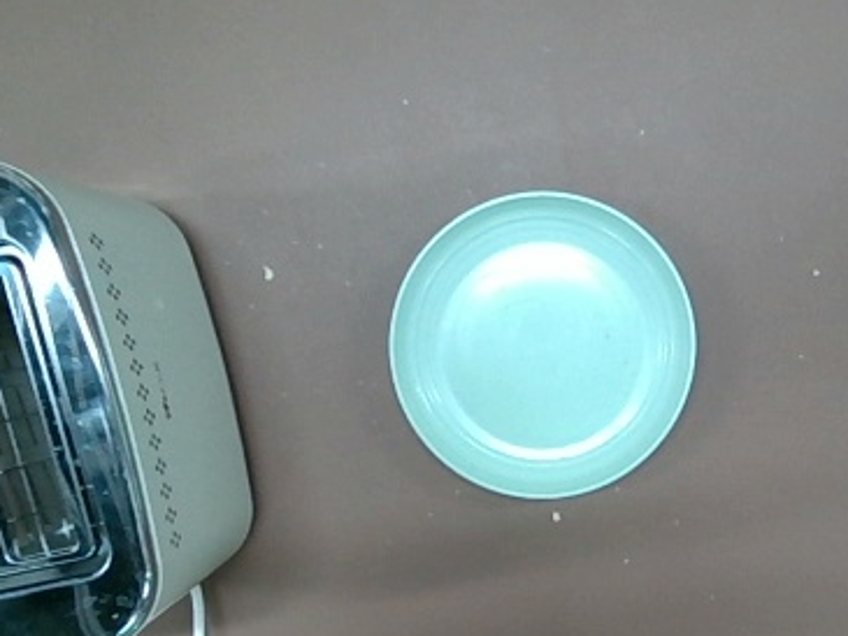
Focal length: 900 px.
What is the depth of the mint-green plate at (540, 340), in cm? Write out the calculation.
Real size ≈ 19.9 cm
Edge pixels: (543, 193), (543, 497)
Size in pixels = 497 - 193 = 304 px
Distance from the camera = focal length × real size / size in pixels = 900 × 19.9 / 304 = 58.9 cm
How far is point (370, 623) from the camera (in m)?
0.633
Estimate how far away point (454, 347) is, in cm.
59.9
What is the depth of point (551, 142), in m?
0.590
